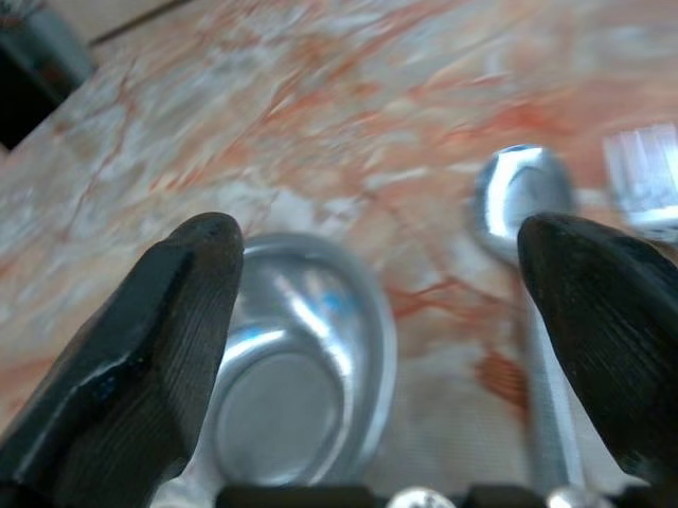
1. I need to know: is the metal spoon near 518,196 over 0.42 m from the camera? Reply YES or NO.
NO
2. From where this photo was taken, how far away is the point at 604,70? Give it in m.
Approximately 0.232 m
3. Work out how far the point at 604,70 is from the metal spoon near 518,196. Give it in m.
Approximately 0.123 m
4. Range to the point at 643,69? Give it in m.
Approximately 0.220 m
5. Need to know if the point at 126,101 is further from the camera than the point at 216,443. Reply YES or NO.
YES
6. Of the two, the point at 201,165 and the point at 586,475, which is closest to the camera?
The point at 586,475
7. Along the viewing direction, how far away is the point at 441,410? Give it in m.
Approximately 0.146 m
